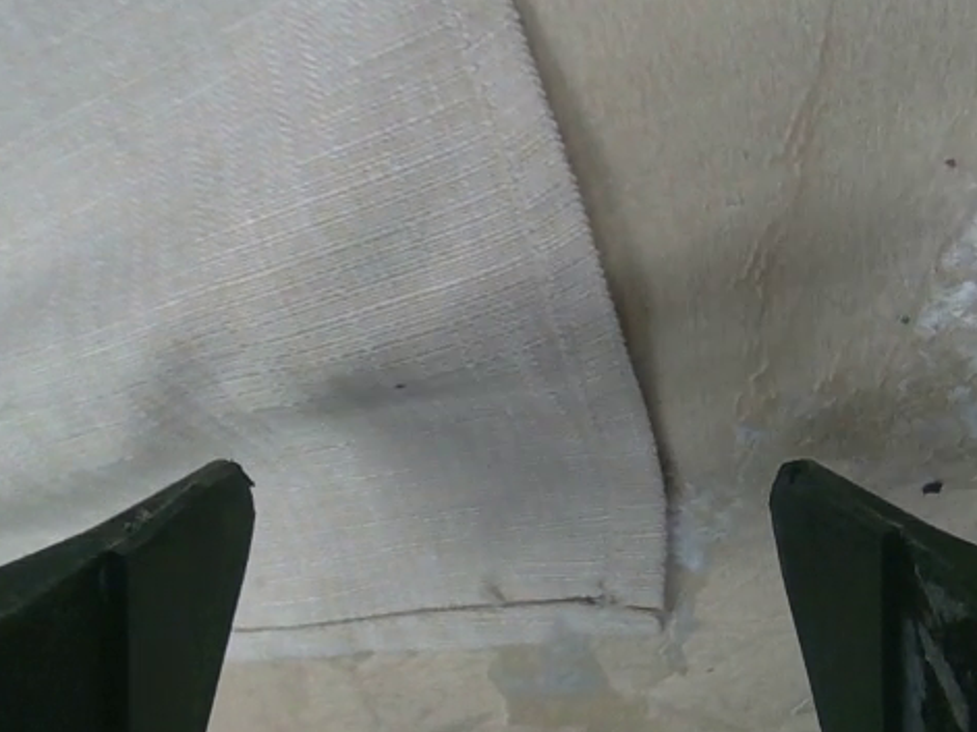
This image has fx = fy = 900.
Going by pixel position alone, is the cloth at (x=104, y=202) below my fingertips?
No.

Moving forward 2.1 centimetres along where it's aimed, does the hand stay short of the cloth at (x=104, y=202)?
Yes.

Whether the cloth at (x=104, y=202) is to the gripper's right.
No.

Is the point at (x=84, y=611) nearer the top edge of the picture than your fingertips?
No.

